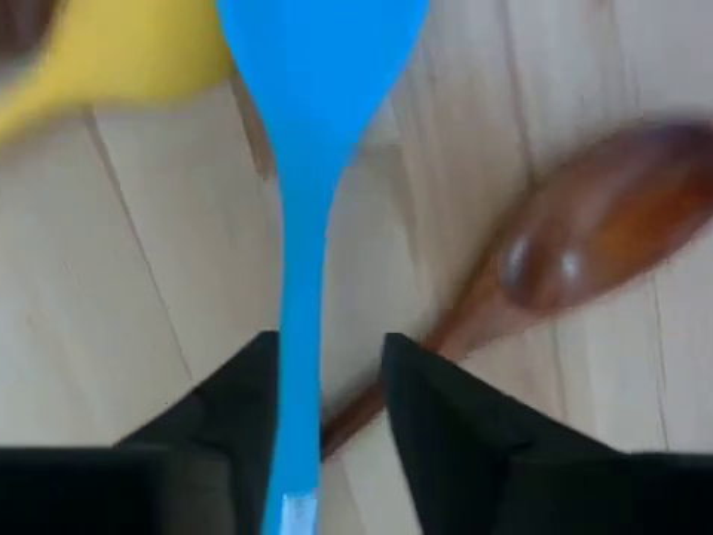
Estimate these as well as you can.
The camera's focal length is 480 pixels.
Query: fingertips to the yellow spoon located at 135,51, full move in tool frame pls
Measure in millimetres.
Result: 52 mm to the left; 66 mm up; 49 mm forward
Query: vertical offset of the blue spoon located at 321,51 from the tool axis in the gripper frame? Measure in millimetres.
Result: 64 mm up
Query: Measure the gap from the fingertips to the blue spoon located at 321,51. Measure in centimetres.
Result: 6.9 cm
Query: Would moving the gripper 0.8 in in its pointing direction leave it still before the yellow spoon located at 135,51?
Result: yes
